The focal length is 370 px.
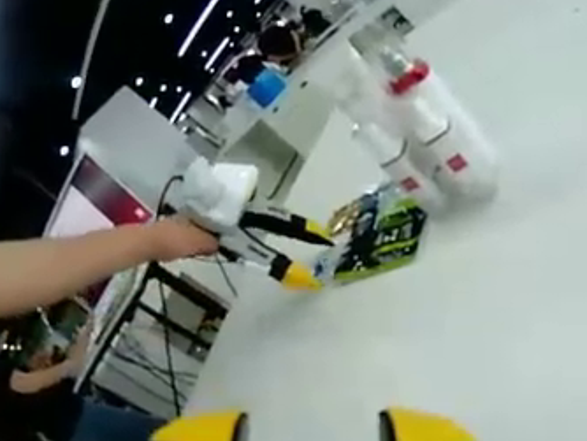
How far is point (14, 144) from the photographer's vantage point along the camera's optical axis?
3.34m

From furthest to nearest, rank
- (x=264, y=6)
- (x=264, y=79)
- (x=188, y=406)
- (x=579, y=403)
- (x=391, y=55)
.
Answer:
1. (x=264, y=6)
2. (x=264, y=79)
3. (x=188, y=406)
4. (x=391, y=55)
5. (x=579, y=403)

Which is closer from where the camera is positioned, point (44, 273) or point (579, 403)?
point (579, 403)

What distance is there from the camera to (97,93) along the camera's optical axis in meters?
4.46

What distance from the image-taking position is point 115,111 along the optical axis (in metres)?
4.59

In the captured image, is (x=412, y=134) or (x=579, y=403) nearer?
(x=579, y=403)

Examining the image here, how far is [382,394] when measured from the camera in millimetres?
257

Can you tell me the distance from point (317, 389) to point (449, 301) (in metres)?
0.15

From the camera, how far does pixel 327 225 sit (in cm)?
54.4

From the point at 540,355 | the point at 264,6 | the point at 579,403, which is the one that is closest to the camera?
the point at 579,403

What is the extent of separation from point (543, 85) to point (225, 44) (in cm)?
566.5

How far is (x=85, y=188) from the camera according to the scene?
0.74 meters

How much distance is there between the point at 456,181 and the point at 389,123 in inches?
3.05

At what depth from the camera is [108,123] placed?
4.51 meters

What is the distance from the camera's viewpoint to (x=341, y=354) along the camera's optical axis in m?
0.33

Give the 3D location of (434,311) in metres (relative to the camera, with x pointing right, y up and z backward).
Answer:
(0.113, -0.072, -0.272)

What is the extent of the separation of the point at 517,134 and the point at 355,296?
242 millimetres

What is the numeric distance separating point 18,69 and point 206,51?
10.117 feet

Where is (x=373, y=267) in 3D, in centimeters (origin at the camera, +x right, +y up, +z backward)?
(8.3, -4.9, -37.5)

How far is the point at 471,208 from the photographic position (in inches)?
12.32

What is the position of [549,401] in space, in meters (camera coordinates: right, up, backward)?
(0.142, -0.098, -0.149)

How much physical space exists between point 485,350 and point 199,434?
0.20 meters

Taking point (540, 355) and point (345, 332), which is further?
point (345, 332)
